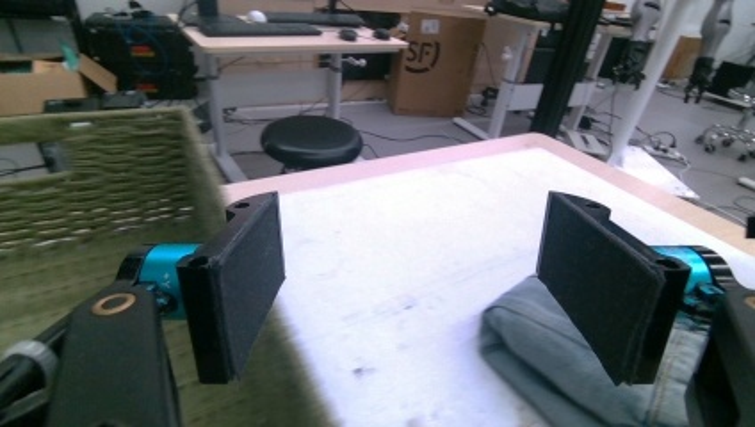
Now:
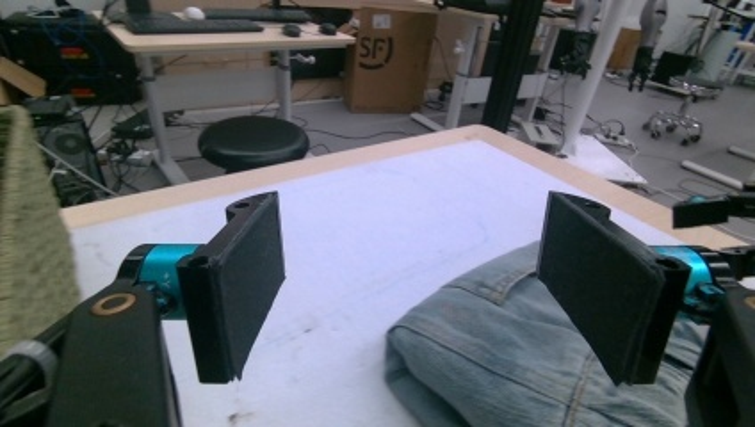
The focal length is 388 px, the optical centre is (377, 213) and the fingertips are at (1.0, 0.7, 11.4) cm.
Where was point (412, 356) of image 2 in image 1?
[510, 332]
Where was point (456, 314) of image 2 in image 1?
[547, 298]
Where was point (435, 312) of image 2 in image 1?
[529, 296]
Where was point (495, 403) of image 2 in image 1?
[590, 372]
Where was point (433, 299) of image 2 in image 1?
[523, 286]
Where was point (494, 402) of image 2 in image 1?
[588, 371]
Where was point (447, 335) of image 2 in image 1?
[543, 315]
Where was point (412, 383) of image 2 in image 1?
[506, 356]
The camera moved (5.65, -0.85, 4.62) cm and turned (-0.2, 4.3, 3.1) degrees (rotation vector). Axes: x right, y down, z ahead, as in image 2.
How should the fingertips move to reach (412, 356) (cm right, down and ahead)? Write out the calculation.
In image 1: (510, 332)
Lens distortion: small
With the camera's turn undone = (510, 332) rotated by (0.2, -4.3, -3.1) degrees = (484, 321)
Disparity in x = 484 − 412 = 72 px
Pixels from centre = 484 − 377 = 107 px
Depth = (focal length × move right − pixels from centre × move ahead) ÷ disparity = (388 × 5.65 − 107 × 4.62) ÷ 72 = (2192.2 − 494.34) ÷ 72 = 1697.86 ÷ 72 = 23.6 cm
Right of the camera = (x − centre x) × depth ÷ focal length = (412 − 377) × 23.6 ÷ 388 = 2.1 cm
Down from the camera = (y − centre y) × depth ÷ focal length = (356 − 213) × 23.6 ÷ 388 = 8.7 cm
Offset = (right, down, depth) − fingertips = (2.1, 8.7, 23.6) − (1.0, 0.7, 11.4) = (1.1, 8.0, 12.2) cm
Would the fingertips close on that exact spot? no
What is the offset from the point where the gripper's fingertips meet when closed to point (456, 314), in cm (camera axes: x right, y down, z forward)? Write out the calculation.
In image 1: (547, 298)
Lens distortion: small
With the camera's turn undone = (547, 298) rotated by (0.2, -4.3, -3.1) degrees = (517, 286)
Disparity in x = 517 − 456 = 61 px
Pixels from centre = 517 − 377 = 140 px
Depth = (focal length × move right − pixels from centre × move ahead) ÷ disparity = (388 × 5.65 − 140 × 4.62) ÷ 61 = (2192.2 − 646.8) ÷ 61 = 1545.4 ÷ 61 = 25.3 cm
Right of the camera = (x − centre x) × depth ÷ focal length = (456 − 377) × 25.3 ÷ 388 = 5.2 cm
Down from the camera = (y − centre y) × depth ÷ focal length = (314 − 213) × 25.3 ÷ 388 = 6.6 cm
Offset = (right, down, depth) − fingertips = (5.2, 6.6, 25.3) − (1.0, 0.7, 11.4) = (4.2, 5.9, 13.9) cm
Would the fingertips close on that exact spot? no
